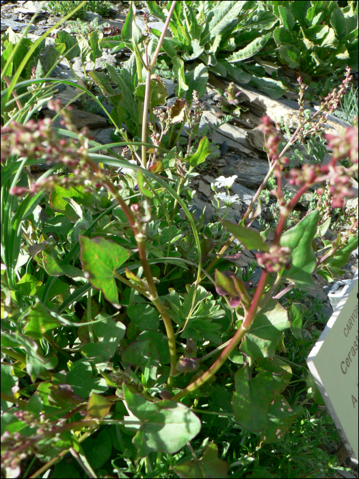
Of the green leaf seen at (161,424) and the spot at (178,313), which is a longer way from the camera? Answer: spot at (178,313)
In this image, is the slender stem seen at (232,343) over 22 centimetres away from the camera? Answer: yes
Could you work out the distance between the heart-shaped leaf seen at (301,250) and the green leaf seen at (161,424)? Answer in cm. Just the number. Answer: 10.8
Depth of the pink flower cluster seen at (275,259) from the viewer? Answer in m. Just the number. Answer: 0.248
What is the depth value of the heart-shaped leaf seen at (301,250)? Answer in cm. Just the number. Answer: 28.9
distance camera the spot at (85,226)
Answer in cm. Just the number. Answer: 36.7
